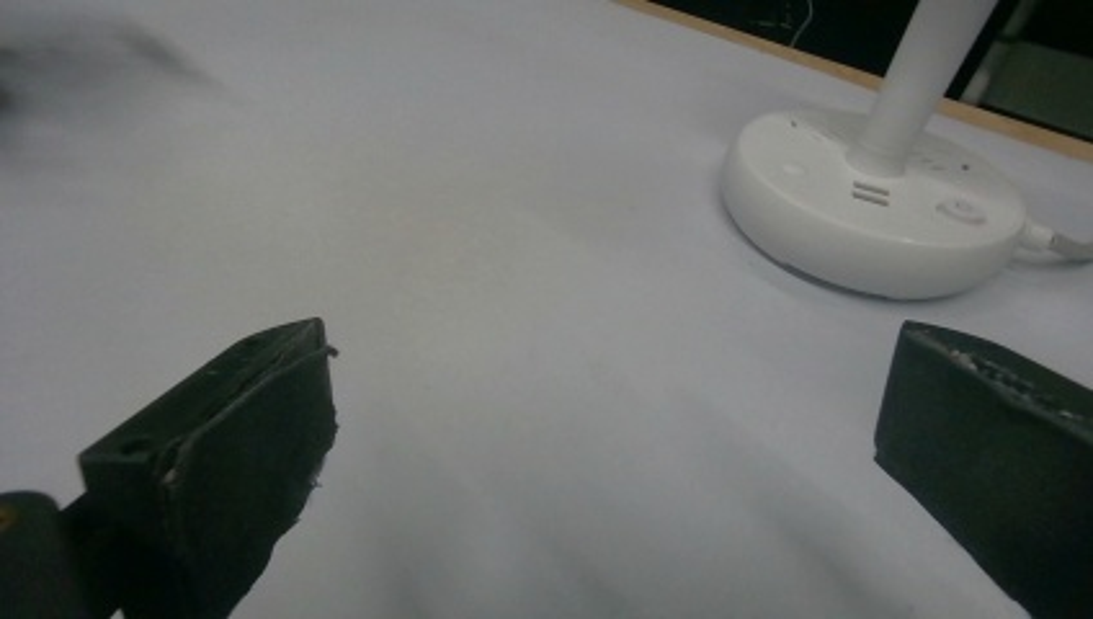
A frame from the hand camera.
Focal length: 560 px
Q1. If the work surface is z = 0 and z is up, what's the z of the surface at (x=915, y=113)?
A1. Approximately 6 cm

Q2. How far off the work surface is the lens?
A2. Approximately 14 cm

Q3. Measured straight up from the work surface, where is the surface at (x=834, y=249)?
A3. Approximately 2 cm

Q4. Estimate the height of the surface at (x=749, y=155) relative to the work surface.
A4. Approximately 3 cm

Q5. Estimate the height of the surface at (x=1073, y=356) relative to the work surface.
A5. Approximately 0 cm

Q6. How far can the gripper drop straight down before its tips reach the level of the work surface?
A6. Approximately 6 cm

